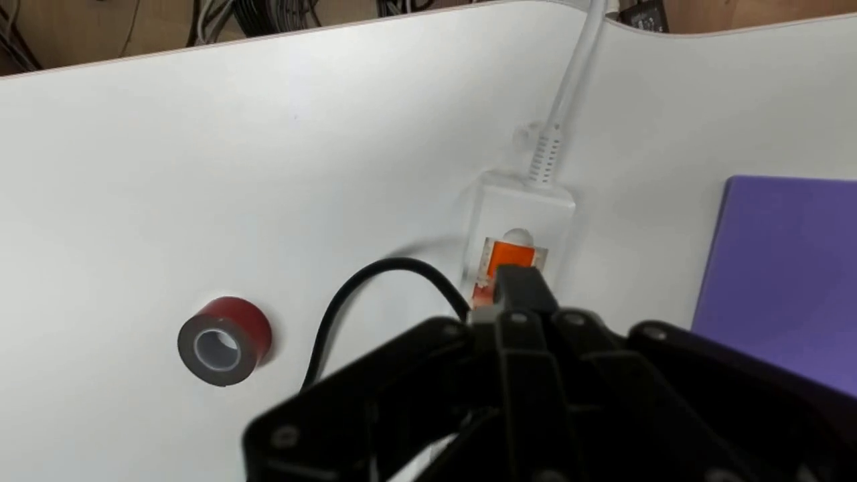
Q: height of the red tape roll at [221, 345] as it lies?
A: I'd say 0.026 metres.
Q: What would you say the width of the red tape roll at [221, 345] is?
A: Looks like 0.056 metres.
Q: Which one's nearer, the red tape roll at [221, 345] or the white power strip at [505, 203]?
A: the white power strip
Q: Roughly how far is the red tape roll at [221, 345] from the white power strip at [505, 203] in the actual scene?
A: Straight line: 0.197 metres.
